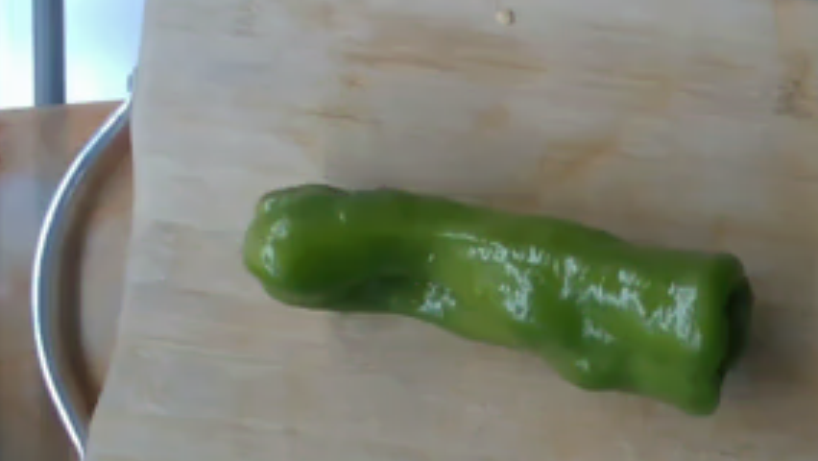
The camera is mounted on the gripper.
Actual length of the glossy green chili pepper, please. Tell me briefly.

I make the glossy green chili pepper about 145 millimeters.

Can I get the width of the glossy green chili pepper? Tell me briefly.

38 millimeters, roughly.

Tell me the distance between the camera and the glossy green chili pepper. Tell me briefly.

About 363 millimeters.

